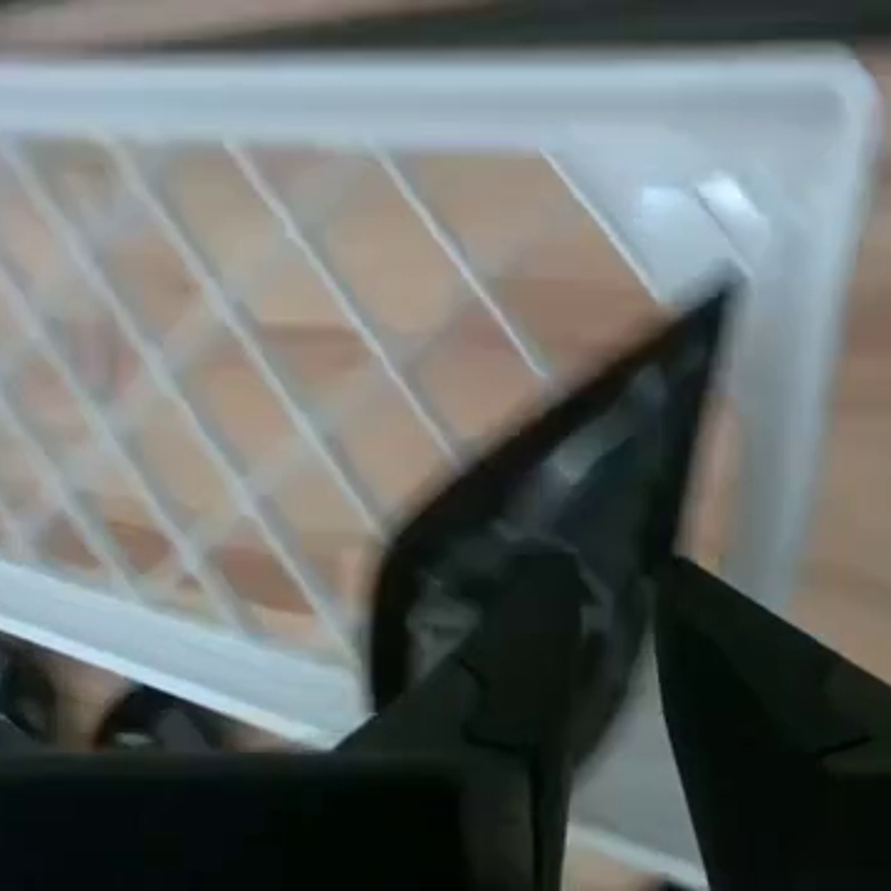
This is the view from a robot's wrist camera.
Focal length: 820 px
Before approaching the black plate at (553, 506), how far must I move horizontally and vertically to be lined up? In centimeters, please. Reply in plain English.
That's 0.9 cm left and 0.7 cm up.
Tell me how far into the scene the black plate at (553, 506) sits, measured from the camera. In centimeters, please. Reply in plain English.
The camera is 11.9 cm from the black plate at (553, 506).
